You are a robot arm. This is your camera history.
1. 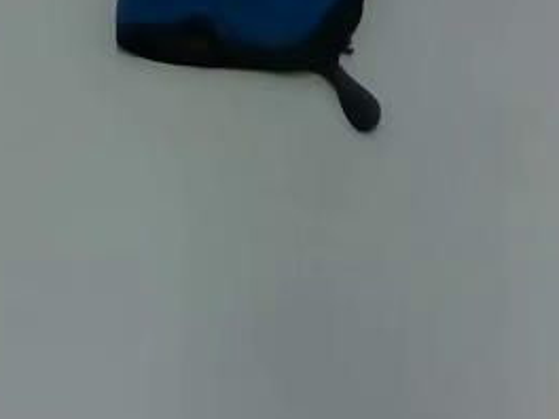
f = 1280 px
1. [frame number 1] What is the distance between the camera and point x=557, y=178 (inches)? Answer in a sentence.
The depth is 22.8 inches.
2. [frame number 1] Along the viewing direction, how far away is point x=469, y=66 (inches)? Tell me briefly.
About 23.9 inches.
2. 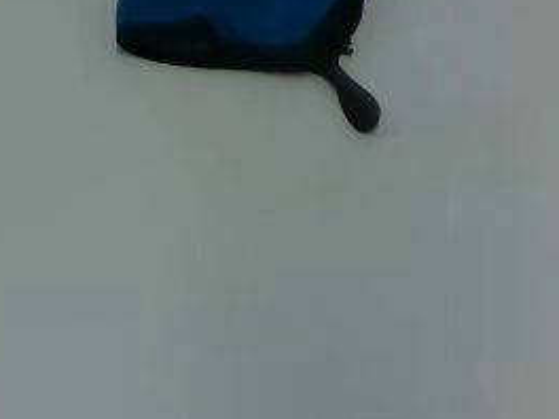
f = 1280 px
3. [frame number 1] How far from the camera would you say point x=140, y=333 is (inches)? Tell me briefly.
Estimated at 20.5 inches.
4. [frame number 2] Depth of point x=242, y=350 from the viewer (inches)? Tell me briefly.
Maybe 20.5 inches.
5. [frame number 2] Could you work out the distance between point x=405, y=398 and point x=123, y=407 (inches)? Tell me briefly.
~4.3 inches
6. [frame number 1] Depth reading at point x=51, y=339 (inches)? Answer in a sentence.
Point x=51, y=339 sits about 20.2 inches away.
